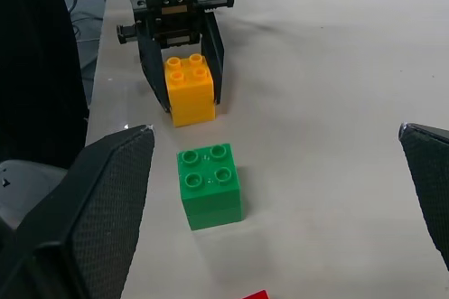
**how long is the green cube seen at x=210, y=185
A. 98 mm
B. 45 mm**
B. 45 mm

**How wide should I open the fingers to get around the yellow-orange cube seen at x=187, y=89?
A. 31 mm
B. 19 mm**
A. 31 mm

**how long is the yellow-orange cube seen at x=187, y=89
A. 47 mm
B. 6 mm
C. 24 mm
D. 12 mm**
A. 47 mm

**The yellow-orange cube seen at x=187, y=89 is how far from the camera?
A. 132 mm
B. 237 mm**
B. 237 mm

**What would you say the width of the green cube seen at x=210, y=185 is?
A. 31 mm
B. 64 mm**
A. 31 mm

**What's the 3D distance the green cube seen at x=210, y=185 to the yellow-orange cube seen at x=187, y=89?
A. 35 mm
B. 76 mm**
B. 76 mm

